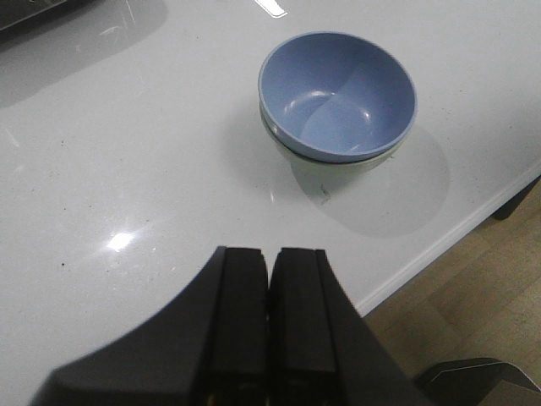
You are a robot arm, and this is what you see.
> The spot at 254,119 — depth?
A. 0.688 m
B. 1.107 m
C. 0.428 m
C. 0.428 m
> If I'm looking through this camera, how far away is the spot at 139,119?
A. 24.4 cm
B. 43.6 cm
B. 43.6 cm
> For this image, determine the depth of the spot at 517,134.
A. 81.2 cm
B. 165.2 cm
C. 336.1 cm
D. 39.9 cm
D. 39.9 cm
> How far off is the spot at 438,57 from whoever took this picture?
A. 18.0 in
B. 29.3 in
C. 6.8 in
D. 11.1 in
A. 18.0 in
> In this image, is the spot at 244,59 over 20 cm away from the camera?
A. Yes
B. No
A. Yes
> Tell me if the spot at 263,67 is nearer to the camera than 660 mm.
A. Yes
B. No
A. Yes
